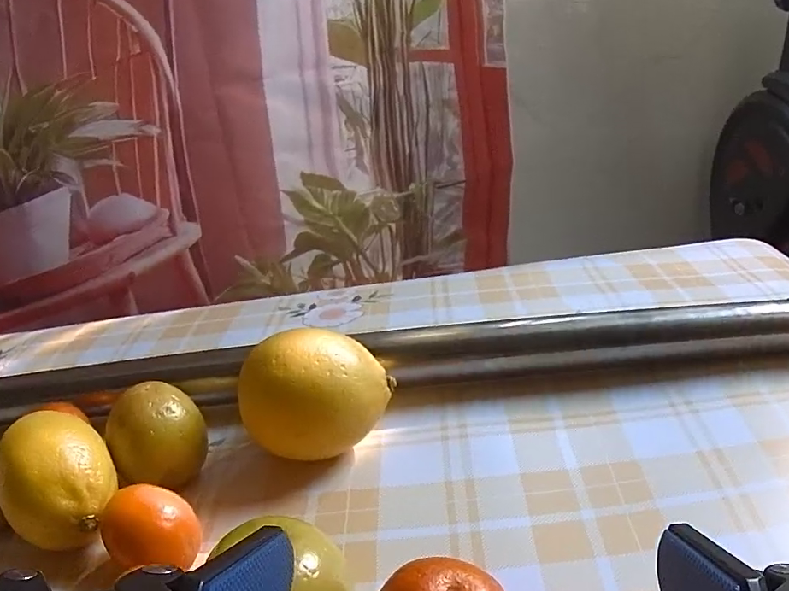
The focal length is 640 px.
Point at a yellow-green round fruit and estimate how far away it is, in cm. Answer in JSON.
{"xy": [312, 389], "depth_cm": 24.3}
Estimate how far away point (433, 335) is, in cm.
30.0
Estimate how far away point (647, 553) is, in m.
0.21
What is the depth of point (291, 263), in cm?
81.7
